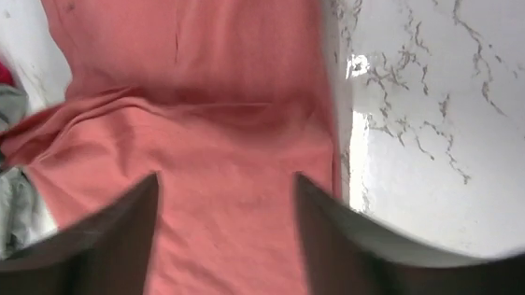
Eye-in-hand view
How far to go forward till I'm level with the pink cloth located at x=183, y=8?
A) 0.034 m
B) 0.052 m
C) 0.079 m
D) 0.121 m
D
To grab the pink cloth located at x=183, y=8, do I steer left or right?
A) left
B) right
A
